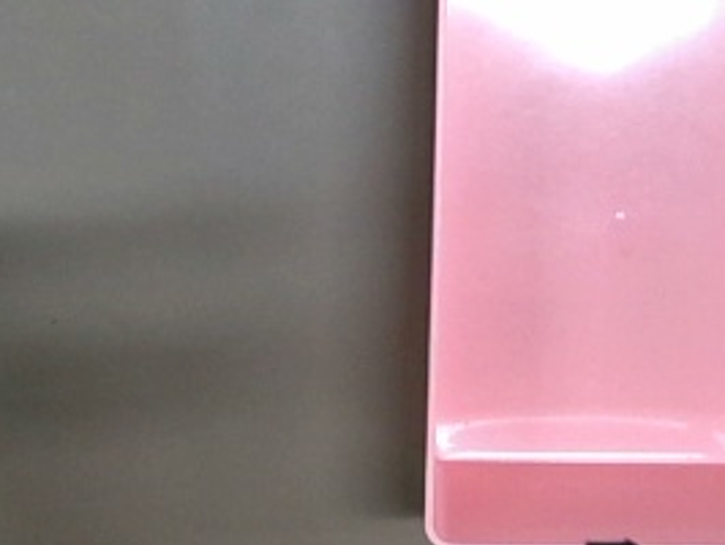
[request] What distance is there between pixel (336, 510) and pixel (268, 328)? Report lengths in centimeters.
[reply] About 12.3cm, straight-line.
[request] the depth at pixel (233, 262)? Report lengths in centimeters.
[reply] It's 63.4cm away.
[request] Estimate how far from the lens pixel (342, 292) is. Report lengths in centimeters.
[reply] 63.9cm from the camera.
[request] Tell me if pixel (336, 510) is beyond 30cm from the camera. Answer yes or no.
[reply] yes
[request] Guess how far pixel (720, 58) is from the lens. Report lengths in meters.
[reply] Its depth is about 0.612m.
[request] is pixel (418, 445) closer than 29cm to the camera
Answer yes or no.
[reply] no
